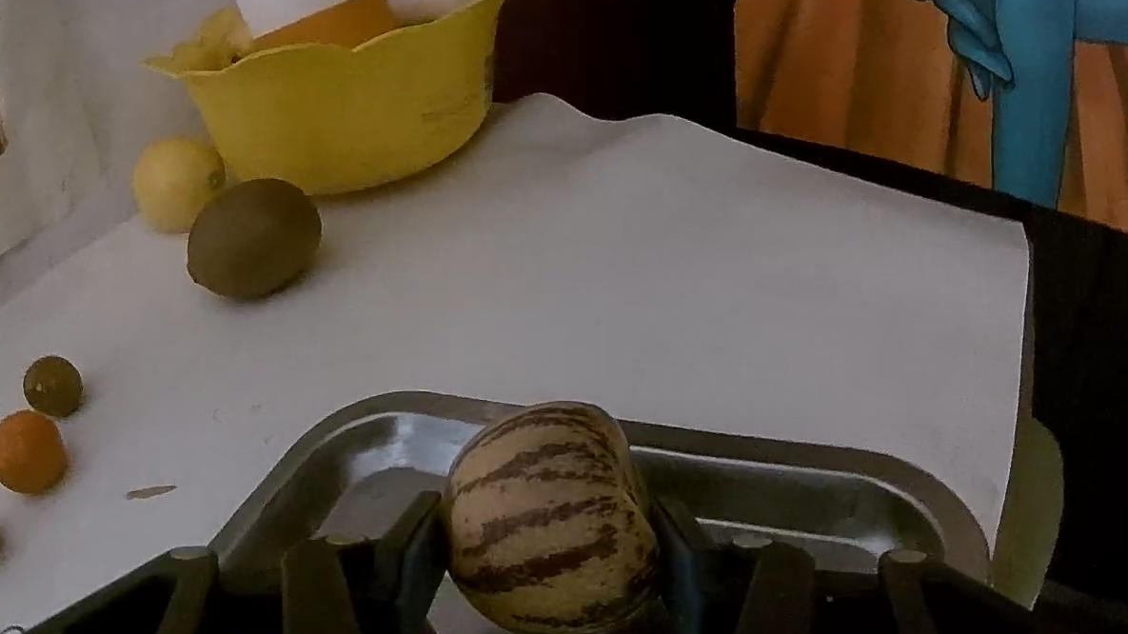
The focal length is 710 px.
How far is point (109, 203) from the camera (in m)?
0.384
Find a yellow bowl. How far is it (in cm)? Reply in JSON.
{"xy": [326, 121], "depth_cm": 32.4}
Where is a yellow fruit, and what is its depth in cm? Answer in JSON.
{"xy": [178, 172], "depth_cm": 35.4}
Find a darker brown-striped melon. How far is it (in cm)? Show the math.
Pixel: (553, 546)
Endpoints: (451, 543), (646, 504)
Size in the image = √((646 - 451)² + (543 - 504)²) = 199 px
Physical size ≈ 3.4 cm
Depth = focal length × physical size / size in the image = 710 × 3.4 / 199 = 12.1 cm
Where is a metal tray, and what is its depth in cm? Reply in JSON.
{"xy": [358, 468], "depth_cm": 21.9}
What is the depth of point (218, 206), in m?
0.294
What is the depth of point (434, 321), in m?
0.283
